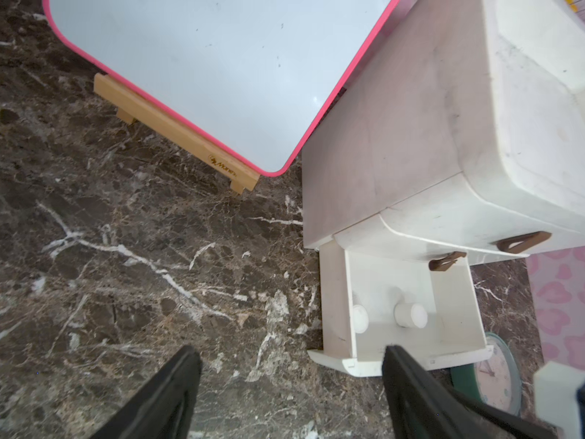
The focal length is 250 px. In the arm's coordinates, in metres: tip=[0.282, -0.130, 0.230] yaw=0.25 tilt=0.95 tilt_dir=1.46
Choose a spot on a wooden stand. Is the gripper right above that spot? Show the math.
Wooden stand: pixel (192, 146)
Spot straight below the gripper: (206, 338)
Gap right in the image: about -0.049 m
Gap up in the image: about 0.187 m
Image right, in the arm's axes = (cos(yaw), sin(yaw)) = (cos(0.25), sin(0.25)) = (0.969, 0.247)
Image up, in the arm's axes = (-sin(yaw), cos(yaw)) = (-0.247, 0.969)
Move = gap right * image right + gap up * image up = -0.049 * (0.969, 0.247) + 0.187 * (-0.247, 0.969) = (-0.094, 0.169) m
Goal = tip + move = (0.282, -0.130) + (-0.094, 0.169) = (0.188, 0.039) m
Length of the move = sqrt((-0.094)^2 + 0.169^2) = 0.193 m
Lined up (within 0.02 m)? 0.193 >= 0.02, so no
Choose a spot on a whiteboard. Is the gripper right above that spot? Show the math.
Whiteboard: pixel (214, 57)
Spot straight below the gripper: (206, 338)
Gap right in the image: about -0.042 m, ignoring height (the point only appears right of the landing spot because of the viewpoint)
Gap up in the image: about 0.238 m
Image right, in the arm's axes = (cos(yaw), sin(yaw)) = (cos(0.25), sin(0.25)) = (0.969, 0.247)
Image up, in the arm's axes = (-sin(yaw), cos(yaw)) = (-0.247, 0.969)
Move = gap right * image right + gap up * image up = -0.042 * (0.969, 0.247) + 0.238 * (-0.247, 0.969) = (-0.099, 0.220) m
Goal = tip + move = (0.282, -0.130) + (-0.099, 0.220) = (0.183, 0.090) m
Length of the move = sqrt((-0.099)^2 + 0.220^2) = 0.241 m
Lined up (within 0.02 m)? 0.241 >= 0.02, so no
